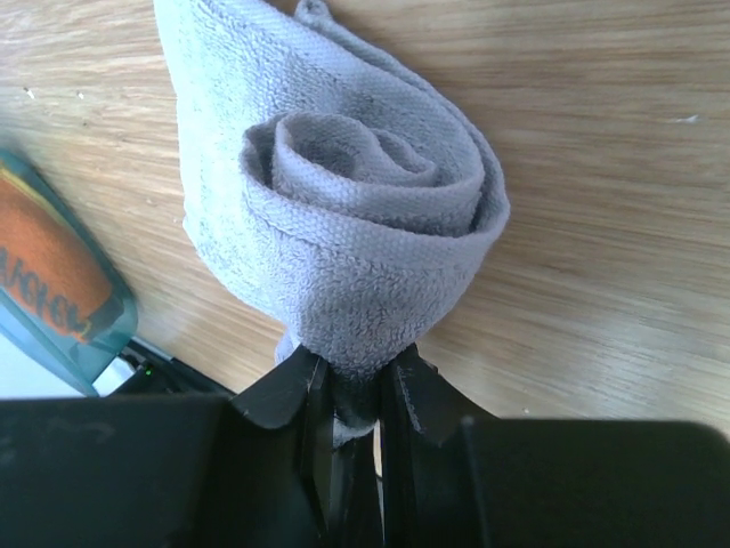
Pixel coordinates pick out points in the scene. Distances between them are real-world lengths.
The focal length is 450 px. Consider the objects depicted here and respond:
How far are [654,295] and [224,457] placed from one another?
4.61 inches

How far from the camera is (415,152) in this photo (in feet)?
0.396

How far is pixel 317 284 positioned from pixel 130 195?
0.720 ft

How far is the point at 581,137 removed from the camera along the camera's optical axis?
0.101 metres

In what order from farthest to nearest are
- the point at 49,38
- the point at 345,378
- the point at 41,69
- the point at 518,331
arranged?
1. the point at 41,69
2. the point at 49,38
3. the point at 518,331
4. the point at 345,378

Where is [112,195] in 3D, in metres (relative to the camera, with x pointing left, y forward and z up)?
(0.164, 0.286, 0.050)

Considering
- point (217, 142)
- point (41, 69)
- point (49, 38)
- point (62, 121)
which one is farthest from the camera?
point (62, 121)

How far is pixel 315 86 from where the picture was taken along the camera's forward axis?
5.05 inches

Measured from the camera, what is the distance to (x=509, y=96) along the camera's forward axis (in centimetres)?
10.5

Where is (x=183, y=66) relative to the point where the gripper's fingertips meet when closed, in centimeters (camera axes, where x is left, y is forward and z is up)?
(6.2, 0.8, 9.1)

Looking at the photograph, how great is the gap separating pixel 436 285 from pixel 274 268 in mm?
39

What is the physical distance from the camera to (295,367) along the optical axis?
0.098 m

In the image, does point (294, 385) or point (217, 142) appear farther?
point (217, 142)

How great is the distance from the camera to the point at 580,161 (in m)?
0.105

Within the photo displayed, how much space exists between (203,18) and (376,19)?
60 mm

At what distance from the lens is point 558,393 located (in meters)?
0.158

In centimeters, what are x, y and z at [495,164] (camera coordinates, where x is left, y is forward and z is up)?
(-3.2, 11.1, 2.7)

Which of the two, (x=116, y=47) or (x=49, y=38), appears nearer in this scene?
(x=116, y=47)

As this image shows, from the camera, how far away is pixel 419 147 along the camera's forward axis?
0.121 metres

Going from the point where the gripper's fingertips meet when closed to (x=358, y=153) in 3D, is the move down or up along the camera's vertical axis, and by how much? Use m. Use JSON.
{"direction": "up", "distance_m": 0.048}

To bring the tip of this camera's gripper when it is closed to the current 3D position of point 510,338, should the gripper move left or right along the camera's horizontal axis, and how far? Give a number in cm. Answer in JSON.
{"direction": "right", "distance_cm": 5.3}

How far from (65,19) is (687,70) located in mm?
234

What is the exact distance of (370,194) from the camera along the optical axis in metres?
0.095

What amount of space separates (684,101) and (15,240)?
41.0 centimetres

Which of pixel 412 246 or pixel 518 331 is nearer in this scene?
pixel 412 246

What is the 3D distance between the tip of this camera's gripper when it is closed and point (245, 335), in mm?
171

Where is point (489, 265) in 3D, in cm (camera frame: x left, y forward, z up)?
(-3.9, 14.0, 0.3)
